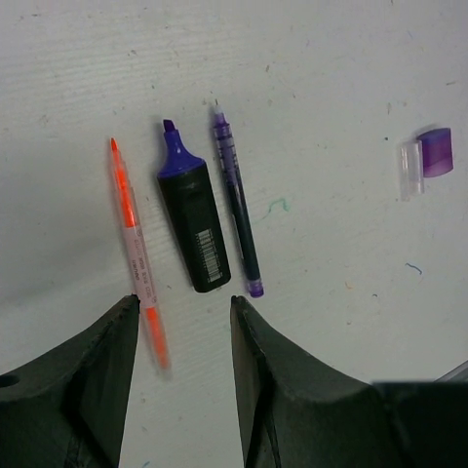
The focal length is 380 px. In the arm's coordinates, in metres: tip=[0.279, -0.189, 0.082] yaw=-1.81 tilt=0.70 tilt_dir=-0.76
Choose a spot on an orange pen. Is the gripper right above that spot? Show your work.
Orange pen: at (132, 229)
Where the gripper would land: (147, 253)
Gap right in the picture ~ -0.009 m
Gap up in the picture ~ 0.014 m
Picture right, in the arm's axes = (cos(yaw), sin(yaw)) = (cos(-1.81), sin(-1.81)) = (-0.237, -0.972)
Picture up, in the arm's axes = (-sin(yaw), cos(yaw)) = (0.972, -0.237)
Move = gap right * picture right + gap up * picture up = -0.009 * (-0.237, -0.972) + 0.014 * (0.972, -0.237) = (0.016, 0.005) m
New position = tip + move = (0.279, -0.189) + (0.016, 0.005) = (0.295, -0.184) m
Length of the move = sqrt(0.016**2 + 0.005**2) = 0.017 m
Lined up (within 0.02 m)? 0.017 < 0.02, so yes
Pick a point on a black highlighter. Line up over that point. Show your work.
Black highlighter: at (183, 180)
Where the gripper would land: (147, 253)
Gap right in the picture ~ 0.018 m
Gap up in the picture ~ 0.039 m
Picture right, in the arm's axes = (cos(yaw), sin(yaw)) = (cos(-1.81), sin(-1.81)) = (-0.237, -0.972)
Picture up, in the arm's axes = (-sin(yaw), cos(yaw)) = (0.972, -0.237)
Move = gap right * picture right + gap up * picture up = 0.018 * (-0.237, -0.972) + 0.039 * (0.972, -0.237) = (0.034, -0.027) m
New position = tip + move = (0.279, -0.189) + (0.034, -0.027) = (0.313, -0.216) m
Length of the move = sqrt(0.034**2 + (-0.027)**2) = 0.043 m
Lined up already (within 0.02 m)? 0.043 >= 0.02, so no
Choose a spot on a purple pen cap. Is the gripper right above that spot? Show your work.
Purple pen cap: at (437, 156)
Where the gripper would land: (147, 253)
Gap right in the picture ~ 0.217 m
Gap up in the picture ~ 0.050 m
Picture right, in the arm's axes = (cos(yaw), sin(yaw)) = (cos(-1.81), sin(-1.81)) = (-0.237, -0.972)
Picture up, in the arm's axes = (-sin(yaw), cos(yaw)) = (0.972, -0.237)
Move = gap right * picture right + gap up * picture up = 0.217 * (-0.237, -0.972) + 0.050 * (0.972, -0.237) = (-0.003, -0.223) m
New position = tip + move = (0.279, -0.189) + (-0.003, -0.223) = (0.276, -0.412) m
Length of the move = sqrt((-0.003)**2 + (-0.223)**2) = 0.223 m
Lined up (within 0.02 m)? 0.223 >= 0.02, so no
